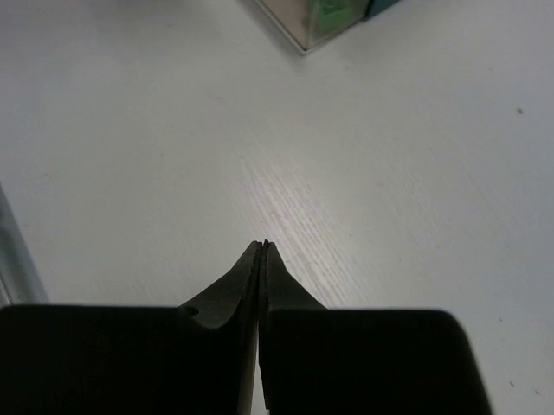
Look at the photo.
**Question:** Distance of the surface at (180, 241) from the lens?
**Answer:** 29.2 cm

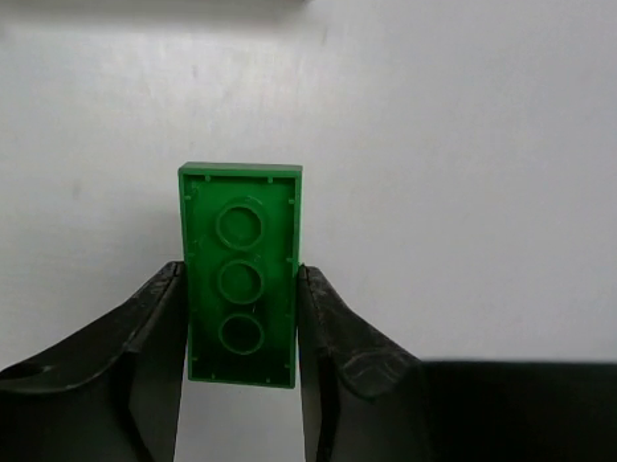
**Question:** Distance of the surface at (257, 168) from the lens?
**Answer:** 14.0 cm

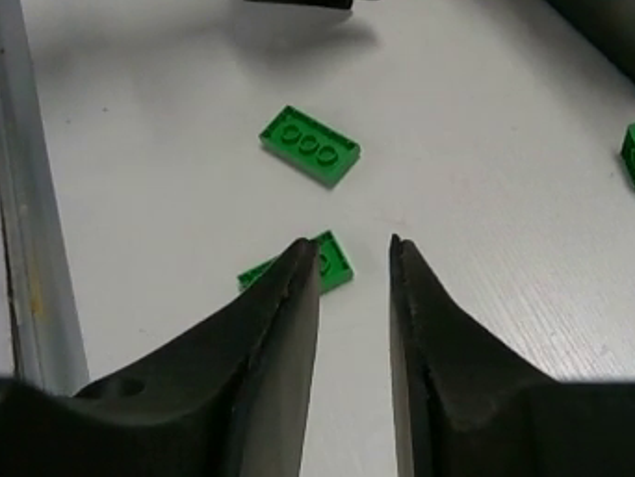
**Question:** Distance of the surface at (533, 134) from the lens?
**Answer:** 46.7 cm

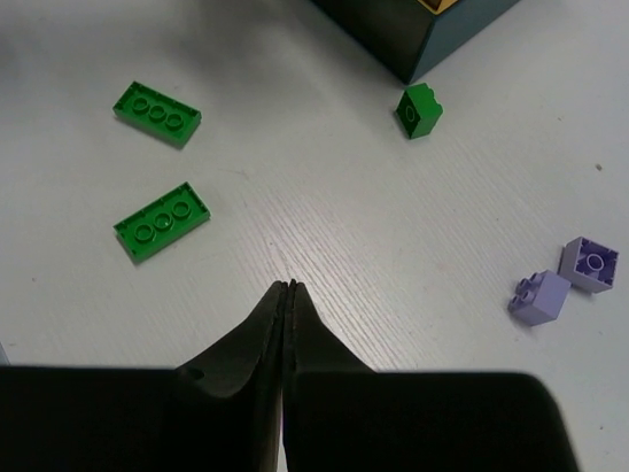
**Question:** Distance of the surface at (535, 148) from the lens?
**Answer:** 40.0 cm

